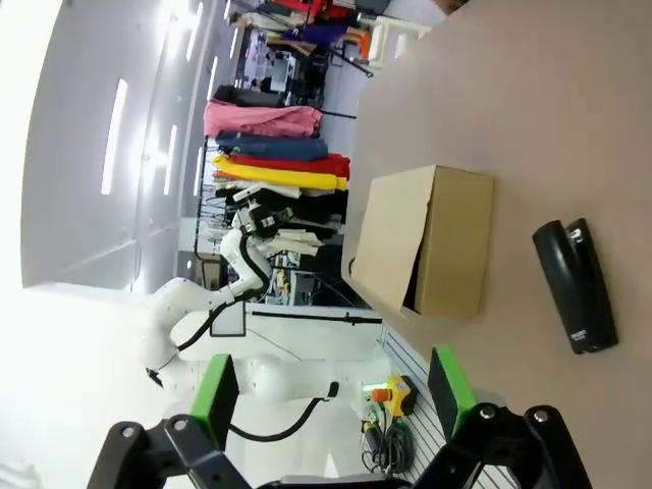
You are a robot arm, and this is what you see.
Find the depth of pixel [341, 20]. Measure in m. Digits only.
3.69
If I'm looking through this camera, how far away is pixel [299, 297], in m? Digits only.
3.33
Please report the distance between the lens and the black stapler near [576, 284]. Measure in m. Digits only.
0.25
depth of pixel [459, 421]
Measure in m. Digits only.
0.10
What is the distance between the camera and pixel [270, 98], in m? Digits only.
2.12
How far does pixel [99, 365] lie from the point of view of this shot, in m? Digits only.
1.65
What distance separates pixel [468, 140] from the camera, in m? Digits only.
0.49
